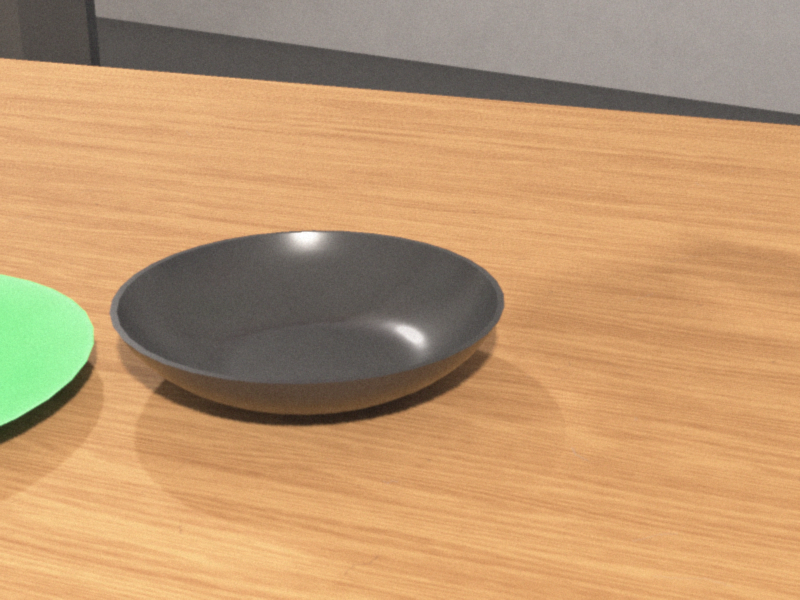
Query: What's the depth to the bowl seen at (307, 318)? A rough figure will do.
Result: around 24 in
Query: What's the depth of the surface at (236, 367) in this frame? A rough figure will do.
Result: around 22 in
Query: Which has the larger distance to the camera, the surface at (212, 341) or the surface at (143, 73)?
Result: the surface at (143, 73)
